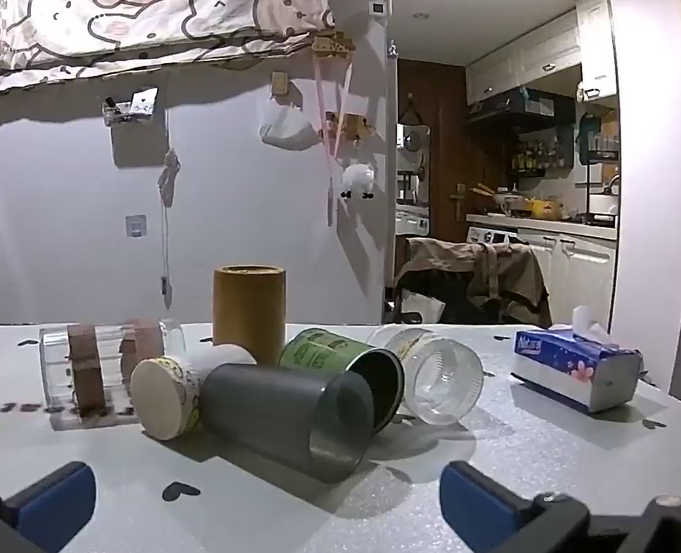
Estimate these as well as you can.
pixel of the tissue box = <576, 367>
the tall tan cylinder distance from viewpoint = 487mm
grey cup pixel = <286, 421>
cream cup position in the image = <171, 392>
